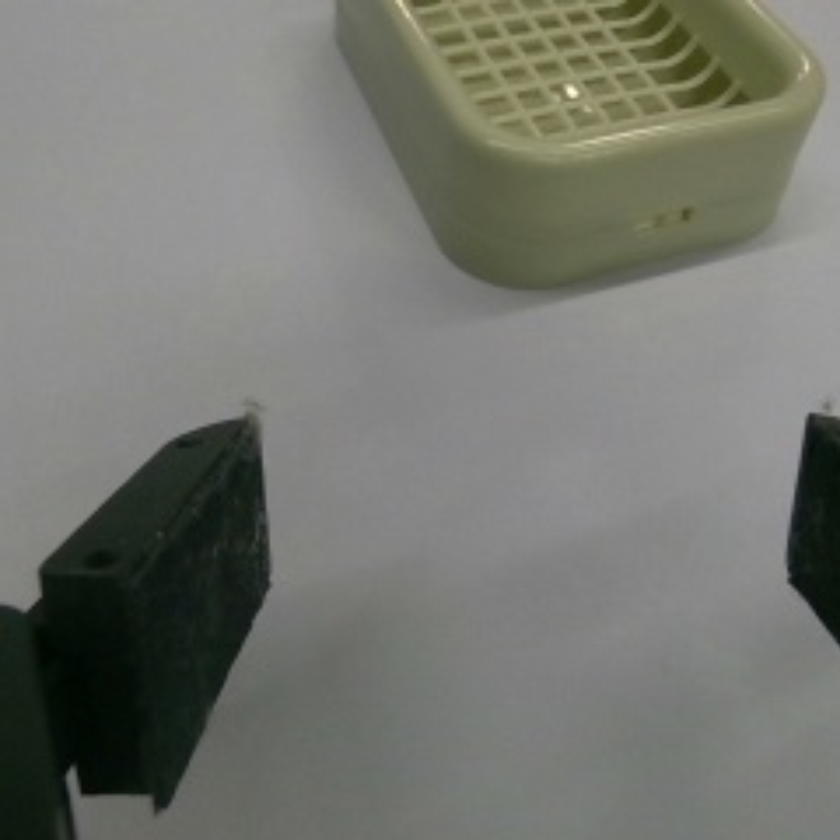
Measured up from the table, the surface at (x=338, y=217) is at 0.0 cm.
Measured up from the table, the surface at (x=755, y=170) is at 2.1 cm.
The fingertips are 2.4 cm off the table.
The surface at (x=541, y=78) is 1.7 cm above the table.
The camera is 12.2 cm above the table.
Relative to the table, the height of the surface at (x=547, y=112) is 1.7 cm.
